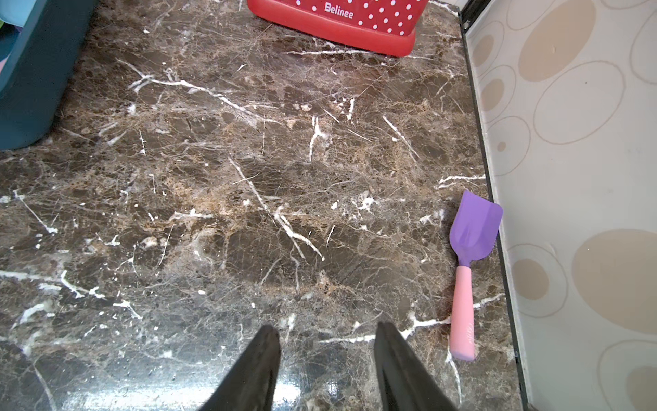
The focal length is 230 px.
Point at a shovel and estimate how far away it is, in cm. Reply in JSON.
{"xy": [475, 226], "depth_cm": 31.9}
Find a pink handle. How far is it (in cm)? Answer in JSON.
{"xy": [462, 340], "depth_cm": 26.5}
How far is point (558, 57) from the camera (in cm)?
35.5
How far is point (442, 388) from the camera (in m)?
0.274
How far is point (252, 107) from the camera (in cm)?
32.6
